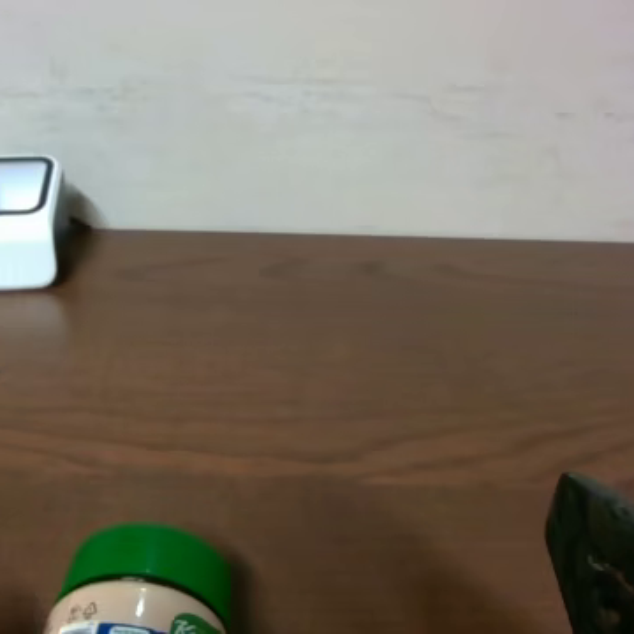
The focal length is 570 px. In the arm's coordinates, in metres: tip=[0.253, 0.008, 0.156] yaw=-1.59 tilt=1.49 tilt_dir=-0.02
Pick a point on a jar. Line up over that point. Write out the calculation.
Jar: at (147, 583)
Going straight down, the gripper lands: below the picture
Offset right in the picture ≈ -0.039 m
Offset up in the picture ≈ 0.058 m
Picture right, in the arm's axes = (cos(yaw), sin(yaw)) = (cos(-1.59), sin(-1.59)) = (-0.019, -1.000)
Picture up, in the arm's axes = (-sin(yaw), cos(yaw)) = (1.000, -0.019)
Move = offset right · picture right + offset up · picture up = -0.039 · (-0.019, -1.000) + 0.058 · (1.000, -0.019) = (0.059, 0.038) m
Goal = tip + move = (0.253, 0.008) + (0.059, 0.038) = (0.312, 0.046) m
Length of the move = √(0.059² + 0.038²) = 0.070 m
Lined up already (within 0.02 m)? 0.070 ≥ 0.02, so no
